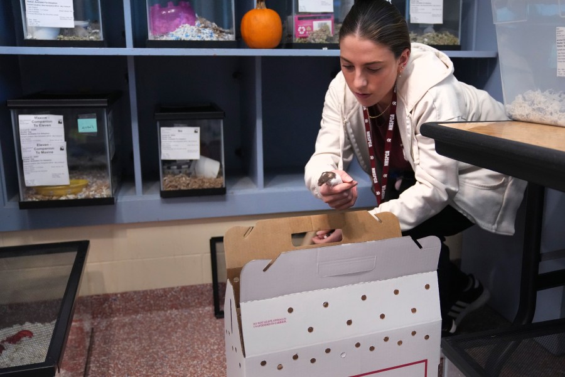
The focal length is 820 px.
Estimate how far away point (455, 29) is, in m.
3.118
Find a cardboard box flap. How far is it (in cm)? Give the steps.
Location: (337, 266)
Opposite edges: (241, 281), (439, 249)
Apparent size = √((439 - 241)² + (281 - 249)²) = 201 px
True size ≈ 48.3 cm
Distance = focal length × true size / apparent size = 820 × 48.3 / 201 = 197.0 cm
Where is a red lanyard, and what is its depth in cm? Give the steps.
Location: (387, 148)
Opposite edges: (376, 205), (394, 85)
Apparent size = √((394 - 376)² + (205 - 85)²) = 121 px
True size ≈ 38.5 cm
Distance = focal length × true size / apparent size = 820 × 38.5 / 121 = 260.9 cm
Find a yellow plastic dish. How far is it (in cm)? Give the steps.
Location: (63, 188)
Opposite edges: (37, 192), (88, 183)
Apparent size = √((88 - 37)² + (192 - 183)²) = 52 px
True size ≈ 18.2 cm
Distance = focal length × true size / apparent size = 820 × 18.2 / 52 = 287.0 cm
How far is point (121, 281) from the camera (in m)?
3.082
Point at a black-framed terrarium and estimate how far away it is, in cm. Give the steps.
Location: (65, 149)
Opposite edges: (58, 93), (71, 205)
Apparent size = √((71 - 58)² + (205 - 93)²) = 113 px
True size ≈ 39.1 cm
Distance = focal length × true size / apparent size = 820 × 39.1 / 113 = 283.7 cm
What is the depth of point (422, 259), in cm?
204.4
